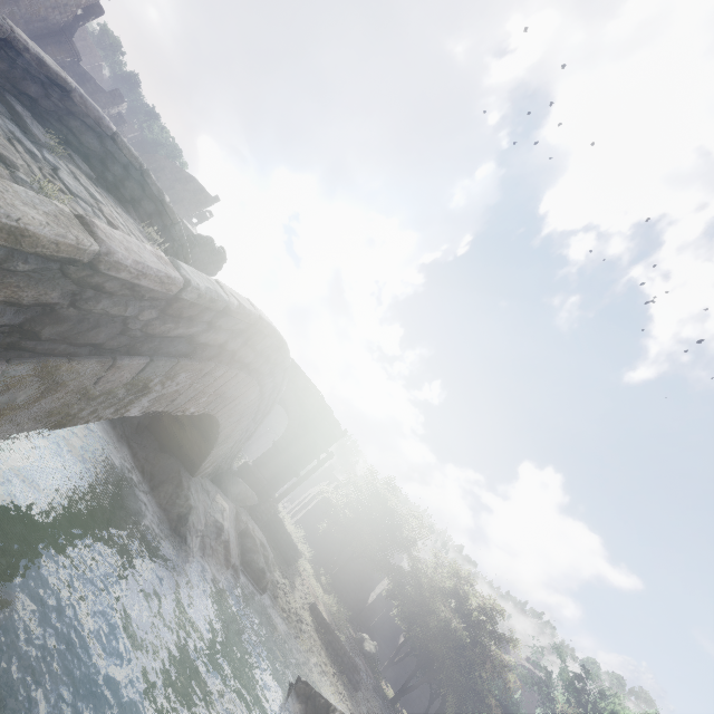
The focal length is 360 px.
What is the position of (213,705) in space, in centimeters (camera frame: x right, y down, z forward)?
(-299, 728, 745)

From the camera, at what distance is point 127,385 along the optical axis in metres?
3.31

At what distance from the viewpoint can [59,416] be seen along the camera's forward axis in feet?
9.75

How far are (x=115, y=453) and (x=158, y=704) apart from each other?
5030mm

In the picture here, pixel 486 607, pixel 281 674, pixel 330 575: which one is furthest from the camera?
pixel 330 575

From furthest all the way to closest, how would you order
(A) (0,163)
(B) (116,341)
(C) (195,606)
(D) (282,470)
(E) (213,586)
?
(D) (282,470) → (E) (213,586) → (C) (195,606) → (A) (0,163) → (B) (116,341)

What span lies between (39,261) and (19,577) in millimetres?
6324

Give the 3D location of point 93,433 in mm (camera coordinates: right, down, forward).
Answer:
(-6242, 1808, 8445)

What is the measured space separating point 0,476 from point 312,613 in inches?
594

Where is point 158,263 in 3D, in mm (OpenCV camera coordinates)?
(-1395, -656, 2516)

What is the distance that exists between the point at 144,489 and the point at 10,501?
2634 mm

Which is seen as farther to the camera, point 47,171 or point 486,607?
point 486,607

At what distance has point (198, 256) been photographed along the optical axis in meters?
27.5

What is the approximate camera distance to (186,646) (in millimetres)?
7910

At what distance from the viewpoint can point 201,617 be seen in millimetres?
9398

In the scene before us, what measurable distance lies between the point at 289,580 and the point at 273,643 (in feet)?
10.8

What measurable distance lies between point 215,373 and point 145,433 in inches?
270

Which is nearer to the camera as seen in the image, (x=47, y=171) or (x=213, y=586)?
(x=47, y=171)

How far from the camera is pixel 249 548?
12836 millimetres

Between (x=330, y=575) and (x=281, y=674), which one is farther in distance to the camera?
(x=330, y=575)

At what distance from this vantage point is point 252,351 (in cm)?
498

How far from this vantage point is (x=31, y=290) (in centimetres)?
193

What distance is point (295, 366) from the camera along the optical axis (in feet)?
70.4
